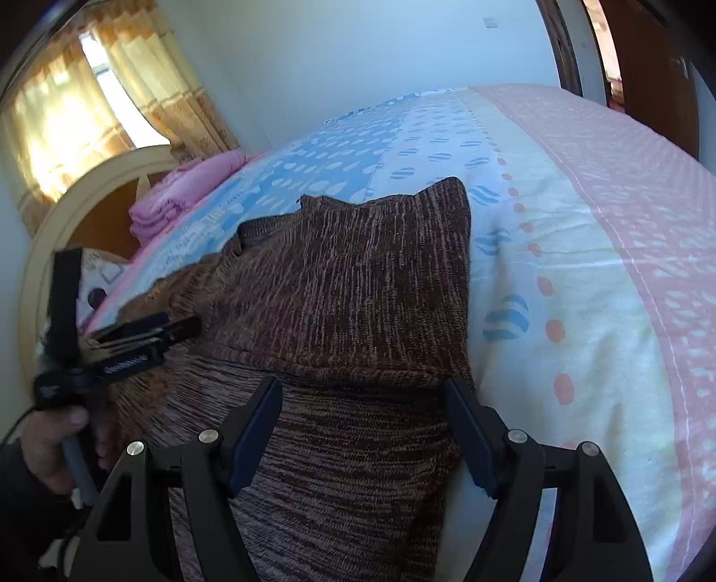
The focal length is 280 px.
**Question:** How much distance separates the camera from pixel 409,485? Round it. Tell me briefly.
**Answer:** Looks like 9 centimetres.

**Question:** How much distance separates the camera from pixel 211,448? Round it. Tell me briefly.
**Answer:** Looks like 6 centimetres.

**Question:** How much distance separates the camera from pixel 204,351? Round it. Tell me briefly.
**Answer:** Looks like 20 centimetres.

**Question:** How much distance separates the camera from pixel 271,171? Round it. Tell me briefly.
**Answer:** Looks like 62 centimetres.

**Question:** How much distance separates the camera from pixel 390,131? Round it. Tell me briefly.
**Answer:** Looks like 47 centimetres.

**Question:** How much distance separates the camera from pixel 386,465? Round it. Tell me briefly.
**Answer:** Looks like 10 centimetres.

